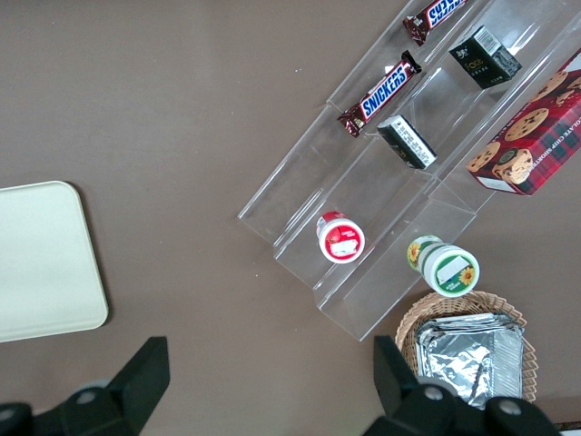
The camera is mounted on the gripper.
(1) Give the depth of the spot at (220, 57) relative to the camera. In centimeters, please. Format: JSON
Solution: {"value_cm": 56.1}
(2) Say the depth of the spot at (294, 388). In centimeters, please. Format: JSON
Solution: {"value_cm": 66.7}
(3) How far off is the spot at (220, 57) from the spot at (365, 256) in centimeters? Format: JSON
Solution: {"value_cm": 38.2}
(4) How far does the camera sit from the spot at (295, 356) in centimeters? Format: JSON
Solution: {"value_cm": 65.7}
(5) Which one is farther, camera-wise: the spot at (365, 256) or the spot at (280, 415)? Format: JSON
Solution: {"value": "spot at (280, 415)"}
(6) What depth does the camera see the spot at (504, 259) at in centimeters? Format: JSON
Solution: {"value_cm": 63.9}
